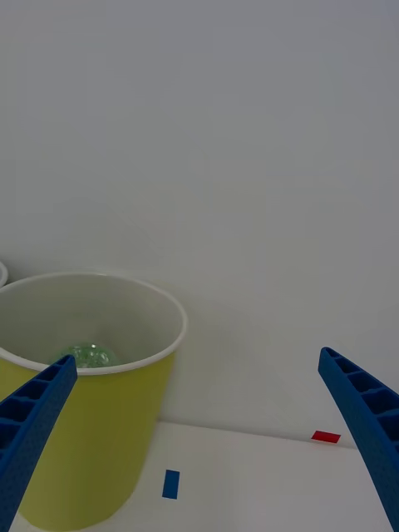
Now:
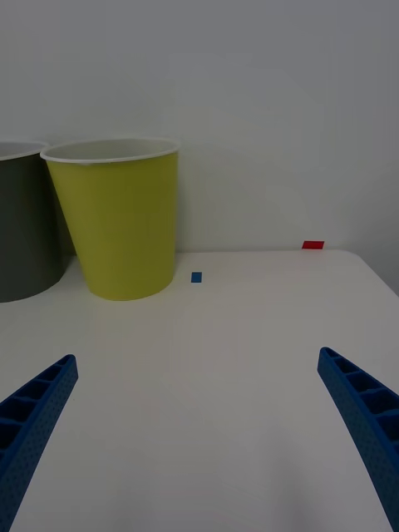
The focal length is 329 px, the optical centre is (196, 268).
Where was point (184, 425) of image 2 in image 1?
out of view
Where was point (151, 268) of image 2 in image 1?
[108, 491]
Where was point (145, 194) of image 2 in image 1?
[119, 410]
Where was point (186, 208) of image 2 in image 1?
[174, 371]
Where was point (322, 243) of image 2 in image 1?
[337, 436]
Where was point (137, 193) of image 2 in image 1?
[107, 410]
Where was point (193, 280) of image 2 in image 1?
[165, 492]
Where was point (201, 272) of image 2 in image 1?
[179, 472]
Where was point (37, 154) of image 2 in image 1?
out of view
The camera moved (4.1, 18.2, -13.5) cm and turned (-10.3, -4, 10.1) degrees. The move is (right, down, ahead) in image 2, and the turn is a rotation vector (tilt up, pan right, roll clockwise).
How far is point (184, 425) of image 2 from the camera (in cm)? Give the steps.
Match in image 1: out of view, so can't triangulate
Depth ≈ 33.4 cm
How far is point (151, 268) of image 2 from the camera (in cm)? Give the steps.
Match in image 1: (108, 491)
Lens distortion: too large to triangulate
Depth ≈ 52.1 cm
